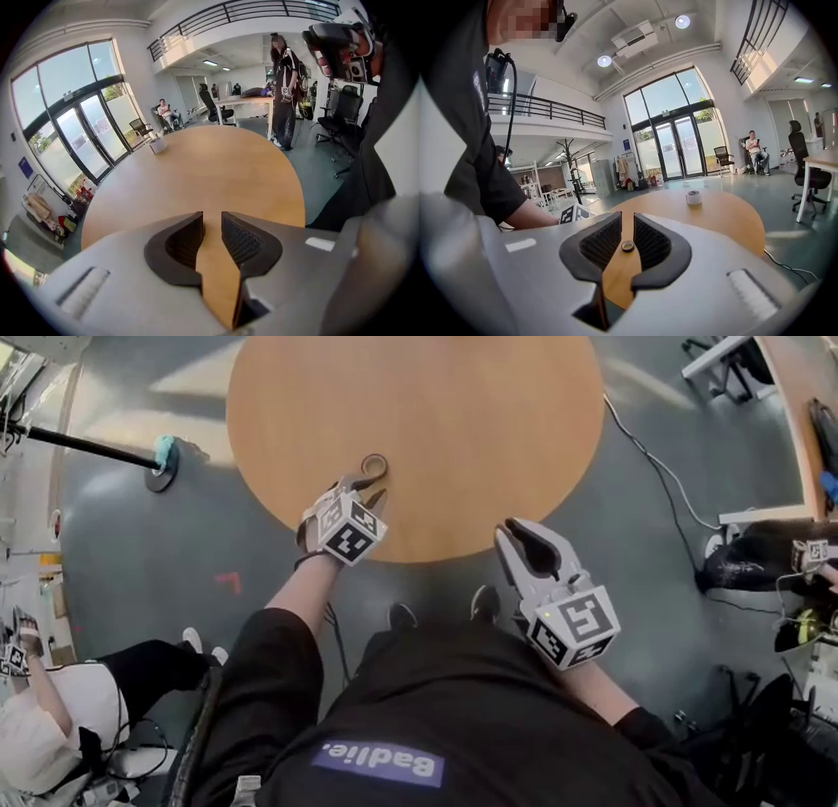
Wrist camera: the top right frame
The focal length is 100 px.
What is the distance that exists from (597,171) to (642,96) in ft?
13.742

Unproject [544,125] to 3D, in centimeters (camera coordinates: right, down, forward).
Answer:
(-237.7, -110.3, 217.5)

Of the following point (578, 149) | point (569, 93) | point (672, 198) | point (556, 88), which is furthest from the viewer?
point (578, 149)

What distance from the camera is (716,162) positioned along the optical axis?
2.793 meters

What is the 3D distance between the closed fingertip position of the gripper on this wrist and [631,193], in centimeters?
367.4

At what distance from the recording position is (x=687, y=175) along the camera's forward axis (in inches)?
139.74

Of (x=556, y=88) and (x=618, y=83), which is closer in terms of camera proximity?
(x=556, y=88)

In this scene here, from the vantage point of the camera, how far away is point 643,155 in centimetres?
425.5

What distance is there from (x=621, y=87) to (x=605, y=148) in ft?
10.047

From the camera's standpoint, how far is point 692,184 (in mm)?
2864

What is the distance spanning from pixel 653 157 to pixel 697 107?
2617mm

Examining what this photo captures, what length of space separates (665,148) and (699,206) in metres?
3.617

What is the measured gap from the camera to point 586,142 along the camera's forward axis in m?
4.564

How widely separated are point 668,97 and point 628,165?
3.324 meters

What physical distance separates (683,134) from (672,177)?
1.782 metres

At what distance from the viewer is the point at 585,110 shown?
3.916 m

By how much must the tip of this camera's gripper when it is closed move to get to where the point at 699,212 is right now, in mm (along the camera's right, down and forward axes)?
(418, 227, 367)

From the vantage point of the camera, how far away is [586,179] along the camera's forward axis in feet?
20.279

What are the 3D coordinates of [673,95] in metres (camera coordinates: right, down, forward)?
(1.803, -2.826, 3.354)

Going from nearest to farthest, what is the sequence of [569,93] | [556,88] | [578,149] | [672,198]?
[672,198] < [556,88] < [569,93] < [578,149]

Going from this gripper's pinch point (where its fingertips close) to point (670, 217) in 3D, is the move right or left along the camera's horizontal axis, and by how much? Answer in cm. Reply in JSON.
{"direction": "right", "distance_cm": 25.6}

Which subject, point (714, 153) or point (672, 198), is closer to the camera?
point (672, 198)

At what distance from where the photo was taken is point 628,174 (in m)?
4.199

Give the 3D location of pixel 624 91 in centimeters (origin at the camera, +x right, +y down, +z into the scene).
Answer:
(-22.8, -349.6, 409.2)

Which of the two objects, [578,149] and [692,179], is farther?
[578,149]

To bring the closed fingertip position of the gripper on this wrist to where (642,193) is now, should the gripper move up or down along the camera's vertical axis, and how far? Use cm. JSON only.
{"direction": "down", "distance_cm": 91.8}

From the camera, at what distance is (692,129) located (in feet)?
10.739
